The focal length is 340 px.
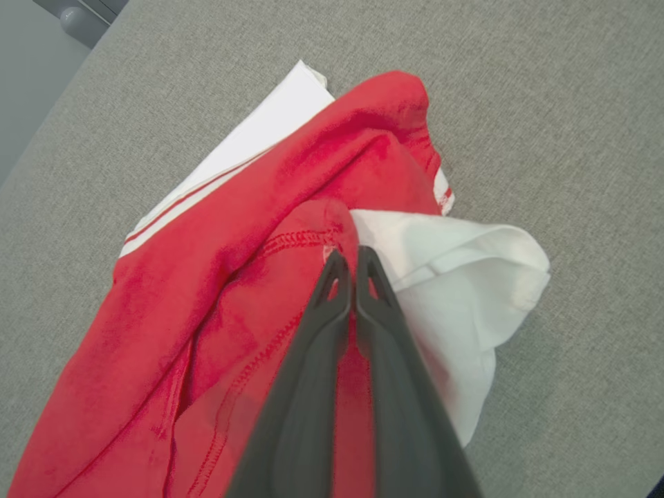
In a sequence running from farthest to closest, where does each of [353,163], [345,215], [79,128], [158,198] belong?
[79,128]
[158,198]
[353,163]
[345,215]

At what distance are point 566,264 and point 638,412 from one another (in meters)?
0.092

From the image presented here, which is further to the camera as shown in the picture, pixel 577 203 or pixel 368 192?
pixel 577 203

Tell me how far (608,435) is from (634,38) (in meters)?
0.222

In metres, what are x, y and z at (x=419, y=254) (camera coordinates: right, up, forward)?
(0.028, -0.002, 0.109)

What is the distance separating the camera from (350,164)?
140mm

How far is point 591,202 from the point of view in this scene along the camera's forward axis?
0.175 m

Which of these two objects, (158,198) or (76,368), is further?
(158,198)

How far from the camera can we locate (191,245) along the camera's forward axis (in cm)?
14.7

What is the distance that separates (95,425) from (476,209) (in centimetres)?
23.7

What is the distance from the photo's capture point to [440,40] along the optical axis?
0.632 feet

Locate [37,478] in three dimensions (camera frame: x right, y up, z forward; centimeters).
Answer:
(-17.2, -13.5, 19.6)

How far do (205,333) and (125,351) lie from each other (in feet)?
0.143

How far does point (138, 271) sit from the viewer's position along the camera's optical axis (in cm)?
15.9

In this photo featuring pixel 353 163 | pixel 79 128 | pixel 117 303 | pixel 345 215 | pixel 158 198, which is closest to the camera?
pixel 345 215

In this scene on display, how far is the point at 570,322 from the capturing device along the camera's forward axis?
0.176m

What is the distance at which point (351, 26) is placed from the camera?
20.4 centimetres

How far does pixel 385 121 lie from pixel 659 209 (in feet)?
0.525

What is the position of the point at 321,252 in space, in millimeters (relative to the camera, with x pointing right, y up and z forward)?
(-4, -1, 120)

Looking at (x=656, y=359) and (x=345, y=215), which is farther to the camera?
(x=656, y=359)

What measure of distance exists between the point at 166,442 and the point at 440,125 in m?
0.223

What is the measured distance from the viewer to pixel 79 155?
0.250 meters

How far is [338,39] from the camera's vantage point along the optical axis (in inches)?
8.07
